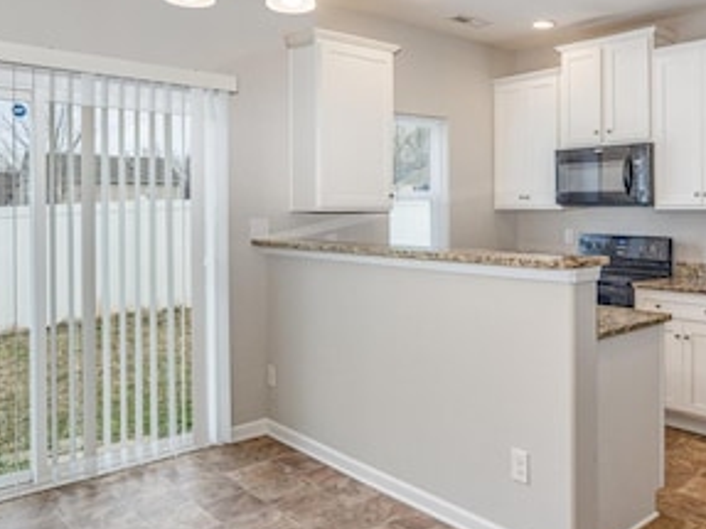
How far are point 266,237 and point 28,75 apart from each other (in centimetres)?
151

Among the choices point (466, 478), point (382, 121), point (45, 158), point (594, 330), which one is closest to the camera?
point (594, 330)

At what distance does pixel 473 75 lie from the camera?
5204 mm

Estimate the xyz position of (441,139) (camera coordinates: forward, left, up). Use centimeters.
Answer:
(511, -74, 102)

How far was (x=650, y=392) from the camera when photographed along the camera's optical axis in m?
2.74

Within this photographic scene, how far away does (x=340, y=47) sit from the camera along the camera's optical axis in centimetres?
395

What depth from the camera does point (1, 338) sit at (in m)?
3.33

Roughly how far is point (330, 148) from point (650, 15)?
2.49 meters

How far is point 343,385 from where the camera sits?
354cm

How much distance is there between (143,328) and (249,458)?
0.92 meters

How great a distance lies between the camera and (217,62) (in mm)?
3842

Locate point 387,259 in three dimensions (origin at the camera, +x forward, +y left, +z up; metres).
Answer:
(3.16, -0.19, 0.03)

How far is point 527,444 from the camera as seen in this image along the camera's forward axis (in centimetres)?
255

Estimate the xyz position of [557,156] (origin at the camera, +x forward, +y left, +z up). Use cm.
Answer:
(474, -157, 83)

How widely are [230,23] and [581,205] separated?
270cm

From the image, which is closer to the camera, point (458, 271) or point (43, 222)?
point (458, 271)

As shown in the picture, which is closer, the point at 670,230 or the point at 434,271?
the point at 434,271

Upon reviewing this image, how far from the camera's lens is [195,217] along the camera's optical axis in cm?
386

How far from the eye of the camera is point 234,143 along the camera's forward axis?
3.95m

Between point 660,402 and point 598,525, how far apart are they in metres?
0.64

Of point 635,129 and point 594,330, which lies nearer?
point 594,330

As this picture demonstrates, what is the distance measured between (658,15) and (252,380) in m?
3.70

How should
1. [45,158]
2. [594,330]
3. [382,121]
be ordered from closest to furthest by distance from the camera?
[594,330] → [45,158] → [382,121]
